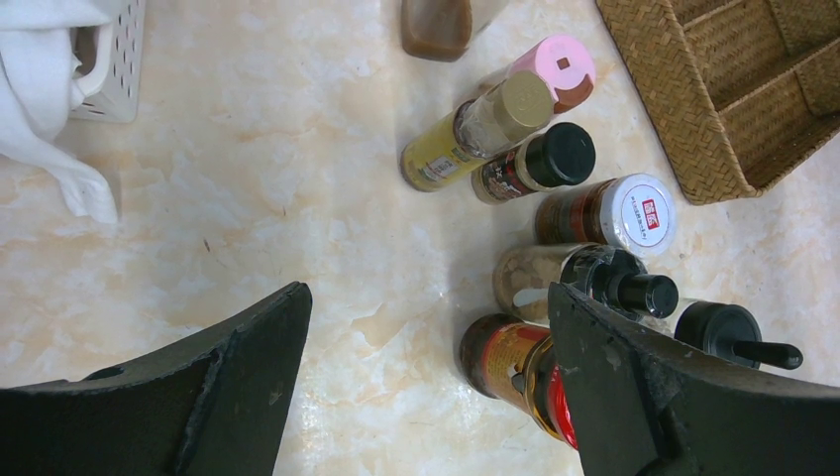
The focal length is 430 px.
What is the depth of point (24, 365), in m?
0.25
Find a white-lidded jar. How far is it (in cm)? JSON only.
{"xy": [616, 212], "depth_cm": 29.1}
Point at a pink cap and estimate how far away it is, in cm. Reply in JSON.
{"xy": [558, 59], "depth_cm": 27.0}
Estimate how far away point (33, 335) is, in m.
0.26
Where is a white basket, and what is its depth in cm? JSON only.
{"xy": [109, 84], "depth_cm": 22.0}
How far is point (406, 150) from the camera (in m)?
0.33
